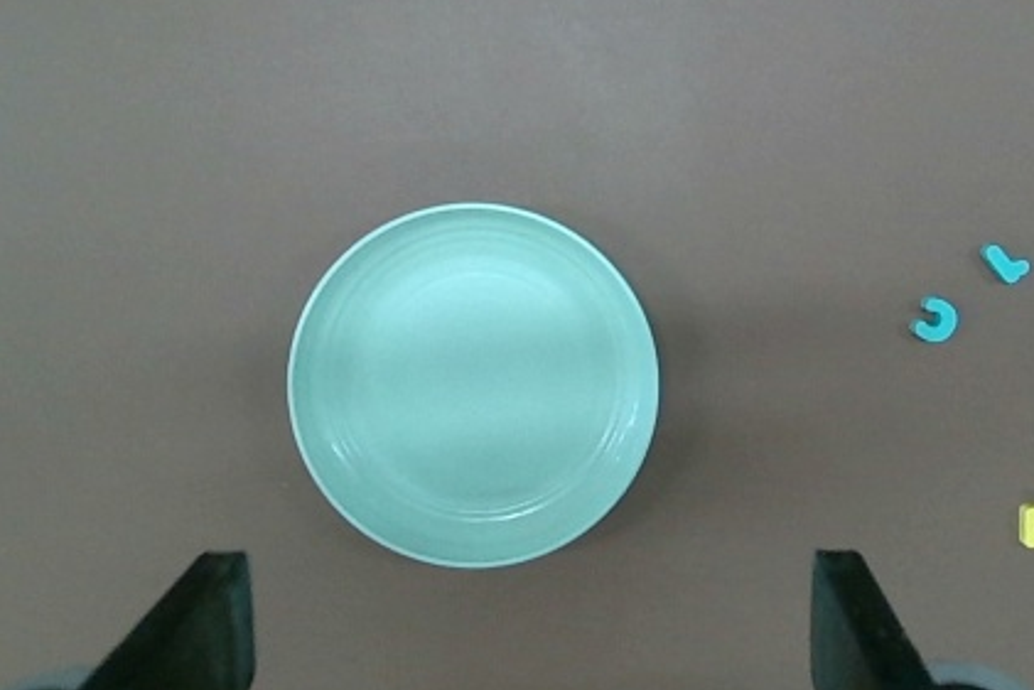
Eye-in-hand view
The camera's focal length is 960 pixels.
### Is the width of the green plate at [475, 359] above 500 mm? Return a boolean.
False

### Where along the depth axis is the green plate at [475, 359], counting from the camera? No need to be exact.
Roughly 53 cm.

